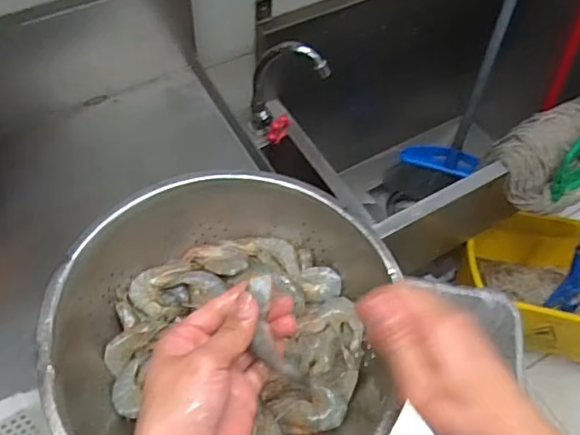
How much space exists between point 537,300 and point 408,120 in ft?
2.125

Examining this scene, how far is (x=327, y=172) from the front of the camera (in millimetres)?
968

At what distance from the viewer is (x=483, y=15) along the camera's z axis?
104.0 centimetres

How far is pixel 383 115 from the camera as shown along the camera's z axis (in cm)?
114.8

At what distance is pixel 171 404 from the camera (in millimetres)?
347

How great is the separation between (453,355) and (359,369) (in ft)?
0.624

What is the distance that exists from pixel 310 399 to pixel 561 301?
3.523 ft

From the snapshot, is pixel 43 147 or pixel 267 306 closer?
pixel 267 306

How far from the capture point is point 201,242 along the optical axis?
0.642 m

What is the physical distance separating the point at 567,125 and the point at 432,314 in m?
0.760

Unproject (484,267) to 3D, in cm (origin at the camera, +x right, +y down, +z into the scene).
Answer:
(52.5, 13.5, 152.0)

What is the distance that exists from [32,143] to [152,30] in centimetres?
23.5

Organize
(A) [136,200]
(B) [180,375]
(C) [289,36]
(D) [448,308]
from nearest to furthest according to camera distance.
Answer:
1. (B) [180,375]
2. (D) [448,308]
3. (A) [136,200]
4. (C) [289,36]

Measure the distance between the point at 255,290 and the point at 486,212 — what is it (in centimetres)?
100.8

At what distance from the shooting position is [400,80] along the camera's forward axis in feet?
3.655

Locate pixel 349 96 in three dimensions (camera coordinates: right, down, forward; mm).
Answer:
(115, -234, 1093)

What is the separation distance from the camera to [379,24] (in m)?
1.031

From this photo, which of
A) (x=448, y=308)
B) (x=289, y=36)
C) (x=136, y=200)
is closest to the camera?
(x=448, y=308)

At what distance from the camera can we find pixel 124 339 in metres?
0.562

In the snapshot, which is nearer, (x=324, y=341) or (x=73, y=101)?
(x=324, y=341)

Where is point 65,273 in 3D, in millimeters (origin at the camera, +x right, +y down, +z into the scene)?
(-209, 52, 525)

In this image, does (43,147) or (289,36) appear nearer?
(43,147)

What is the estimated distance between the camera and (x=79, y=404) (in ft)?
1.630
